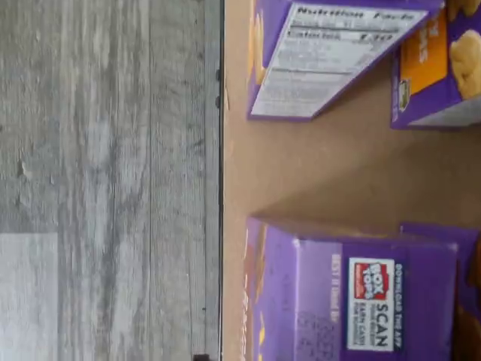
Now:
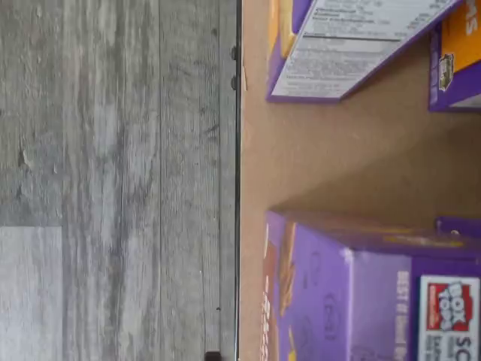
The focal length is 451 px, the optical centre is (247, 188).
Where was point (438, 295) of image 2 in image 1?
[362, 272]
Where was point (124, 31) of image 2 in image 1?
[117, 54]
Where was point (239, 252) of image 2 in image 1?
[222, 254]
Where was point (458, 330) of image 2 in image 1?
[378, 299]
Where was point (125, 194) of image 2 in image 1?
[117, 203]
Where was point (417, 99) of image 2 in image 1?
[380, 118]
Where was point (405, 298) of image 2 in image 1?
[337, 274]
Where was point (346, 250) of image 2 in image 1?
[295, 239]
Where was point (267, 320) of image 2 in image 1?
[246, 312]
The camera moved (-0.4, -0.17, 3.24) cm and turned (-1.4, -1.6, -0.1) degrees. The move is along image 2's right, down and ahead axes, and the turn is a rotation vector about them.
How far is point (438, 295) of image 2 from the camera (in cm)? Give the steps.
Same point in image 1: (362, 272)
Lens distortion: small
Without the rotation = (362, 272) rotated by (1.4, 1.6, 0.1) degrees = (375, 261)
Disparity in x = 375 - 438 = -63 px
Pixels from centre = 375 - 247 = 128 px
Depth = (focal length * move right - pixels from centre * move ahead) / disparity = (451 * (-0.4) - 128 * 3.24) / (-63) = (-180.4 - 414.72) / (-63) = -595.12 / (-63) = 9.4 cm
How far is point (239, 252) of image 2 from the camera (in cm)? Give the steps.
Same point in image 1: (222, 254)
Lens distortion: small
Without the rotation = (222, 254) rotated by (1.4, 1.6, 0.1) degrees = (235, 243)
Disparity in y = 243 - 252 = -9 px, too small to triangulate
Depth ~ 29.9 cm
